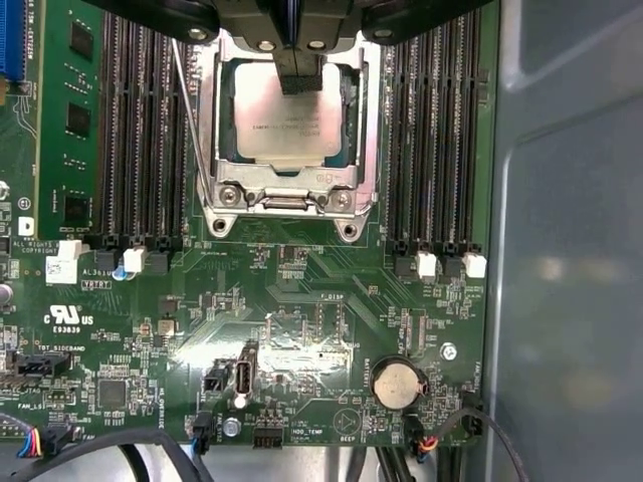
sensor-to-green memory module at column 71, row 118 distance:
14.6 centimetres
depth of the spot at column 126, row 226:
16.3 centimetres
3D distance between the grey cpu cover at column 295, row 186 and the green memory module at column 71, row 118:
8.7 centimetres
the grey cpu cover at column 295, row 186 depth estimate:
16.5 centimetres
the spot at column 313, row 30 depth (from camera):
10.0 centimetres
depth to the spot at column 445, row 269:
15.8 centimetres
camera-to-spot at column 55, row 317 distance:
16.8 centimetres
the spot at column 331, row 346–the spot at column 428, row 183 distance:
8.3 centimetres
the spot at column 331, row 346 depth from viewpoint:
17.5 centimetres
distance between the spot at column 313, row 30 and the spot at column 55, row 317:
15.7 centimetres
